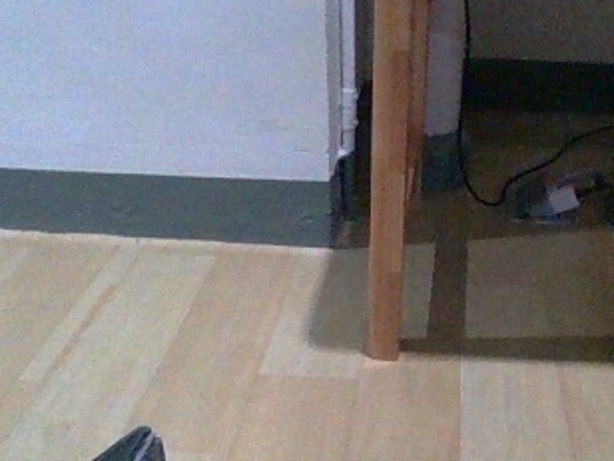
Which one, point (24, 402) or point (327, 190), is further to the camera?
point (327, 190)

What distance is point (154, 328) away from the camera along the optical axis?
3.493 ft

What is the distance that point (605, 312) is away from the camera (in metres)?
1.046

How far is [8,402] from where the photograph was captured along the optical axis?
93.9 cm

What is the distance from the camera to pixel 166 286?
1156 mm

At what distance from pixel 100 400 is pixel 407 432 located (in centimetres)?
35.4

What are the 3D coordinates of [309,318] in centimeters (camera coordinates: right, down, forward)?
(0.6, 11.8, 106.5)

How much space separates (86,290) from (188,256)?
0.155 metres

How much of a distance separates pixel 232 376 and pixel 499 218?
568mm

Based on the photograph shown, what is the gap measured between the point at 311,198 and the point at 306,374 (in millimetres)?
297

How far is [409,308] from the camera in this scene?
107.2cm

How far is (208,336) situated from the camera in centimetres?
104.0

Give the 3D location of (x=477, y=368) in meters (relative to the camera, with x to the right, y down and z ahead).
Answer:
(0.208, 0.168, 0.949)

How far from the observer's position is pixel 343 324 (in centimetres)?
105.0

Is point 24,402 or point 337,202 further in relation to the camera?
point 337,202

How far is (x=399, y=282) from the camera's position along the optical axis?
35.63 inches

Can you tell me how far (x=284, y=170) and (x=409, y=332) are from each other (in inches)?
11.26

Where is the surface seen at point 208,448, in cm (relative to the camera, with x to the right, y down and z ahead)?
(-10.4, 23.2, 85.1)

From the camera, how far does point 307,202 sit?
116.2 cm

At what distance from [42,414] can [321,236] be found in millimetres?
462
